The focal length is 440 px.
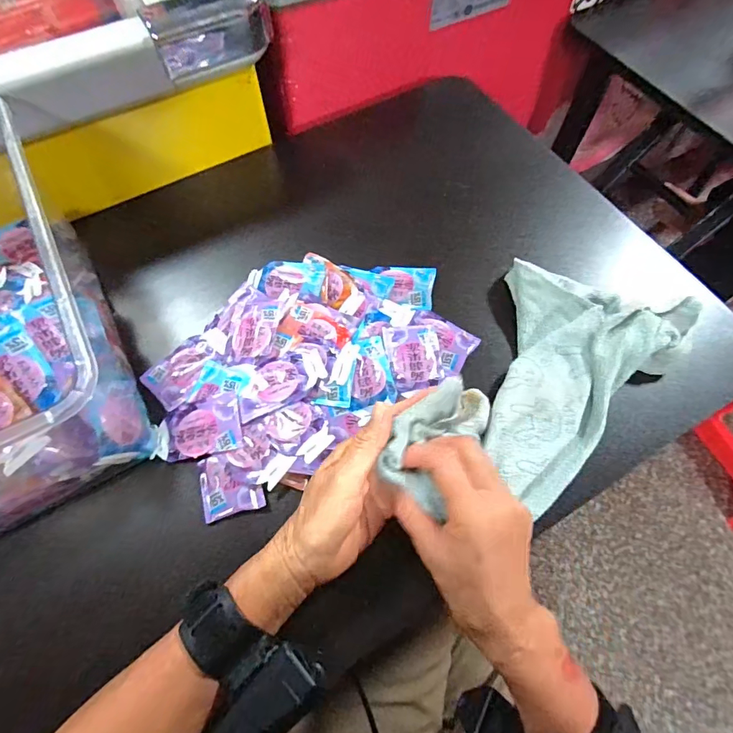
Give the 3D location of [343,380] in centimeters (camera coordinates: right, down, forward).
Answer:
(-1.9, 1.2, 37.3)

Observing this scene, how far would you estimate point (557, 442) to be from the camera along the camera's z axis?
34.7cm

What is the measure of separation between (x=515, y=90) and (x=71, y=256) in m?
0.692

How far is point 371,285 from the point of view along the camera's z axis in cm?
41.6

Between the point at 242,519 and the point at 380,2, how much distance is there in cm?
56.5

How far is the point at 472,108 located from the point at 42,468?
21.42 inches

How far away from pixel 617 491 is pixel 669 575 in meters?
0.200

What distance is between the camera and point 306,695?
0.791 feet

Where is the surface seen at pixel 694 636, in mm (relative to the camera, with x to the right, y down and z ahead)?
(699, 577, 930)

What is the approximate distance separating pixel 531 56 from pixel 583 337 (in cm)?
54.8

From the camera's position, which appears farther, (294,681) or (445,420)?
(445,420)

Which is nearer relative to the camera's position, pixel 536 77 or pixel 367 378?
pixel 367 378

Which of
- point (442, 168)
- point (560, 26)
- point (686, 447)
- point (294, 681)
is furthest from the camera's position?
point (686, 447)

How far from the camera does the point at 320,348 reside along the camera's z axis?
0.385m

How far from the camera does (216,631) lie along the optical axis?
0.259 meters

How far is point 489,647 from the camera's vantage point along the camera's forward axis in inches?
10.49

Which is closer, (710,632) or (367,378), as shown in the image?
(367,378)

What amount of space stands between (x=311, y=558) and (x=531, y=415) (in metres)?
0.199

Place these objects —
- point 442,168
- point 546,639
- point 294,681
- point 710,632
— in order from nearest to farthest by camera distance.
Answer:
point 294,681 → point 546,639 → point 442,168 → point 710,632

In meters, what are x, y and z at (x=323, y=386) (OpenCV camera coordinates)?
(-0.037, 0.017, 0.371)

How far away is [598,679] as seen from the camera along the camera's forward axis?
0.894 m

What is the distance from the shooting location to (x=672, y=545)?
3.289ft

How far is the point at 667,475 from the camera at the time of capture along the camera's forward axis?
3.464 ft
